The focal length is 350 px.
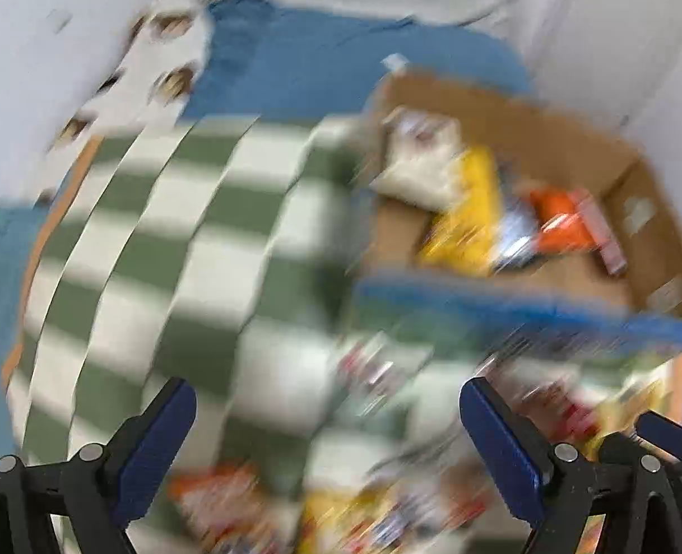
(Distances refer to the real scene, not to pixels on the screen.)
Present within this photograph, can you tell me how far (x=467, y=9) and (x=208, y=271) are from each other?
1501 mm

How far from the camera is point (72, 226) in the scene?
0.307 metres

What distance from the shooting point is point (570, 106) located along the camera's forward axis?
149.5 cm

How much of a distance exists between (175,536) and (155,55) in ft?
4.045

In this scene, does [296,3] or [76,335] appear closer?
[76,335]

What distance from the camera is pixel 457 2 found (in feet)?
3.365

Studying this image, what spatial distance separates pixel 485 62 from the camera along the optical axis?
1055mm

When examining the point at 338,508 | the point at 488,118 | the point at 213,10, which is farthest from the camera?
the point at 213,10

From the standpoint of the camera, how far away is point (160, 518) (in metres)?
0.211

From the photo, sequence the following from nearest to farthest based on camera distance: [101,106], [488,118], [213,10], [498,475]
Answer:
[498,475] → [488,118] → [101,106] → [213,10]

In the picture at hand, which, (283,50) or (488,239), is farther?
(283,50)

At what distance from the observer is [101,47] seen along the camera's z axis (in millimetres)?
746

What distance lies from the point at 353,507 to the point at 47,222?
1.557 ft

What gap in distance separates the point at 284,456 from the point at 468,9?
1.607m

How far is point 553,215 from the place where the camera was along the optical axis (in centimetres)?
29.5

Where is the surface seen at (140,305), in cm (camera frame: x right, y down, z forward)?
(-18.2, 2.5, 27.5)

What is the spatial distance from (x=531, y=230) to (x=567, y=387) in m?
0.148

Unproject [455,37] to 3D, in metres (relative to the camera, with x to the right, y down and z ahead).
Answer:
(0.482, -0.977, 1.106)

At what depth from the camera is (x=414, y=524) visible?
216 mm

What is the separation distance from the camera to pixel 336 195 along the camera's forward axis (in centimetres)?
32.9

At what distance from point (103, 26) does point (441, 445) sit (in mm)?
1391

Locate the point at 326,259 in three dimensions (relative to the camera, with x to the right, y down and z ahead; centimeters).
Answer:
(-1.2, -1.5, 29.8)

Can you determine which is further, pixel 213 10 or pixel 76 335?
pixel 213 10
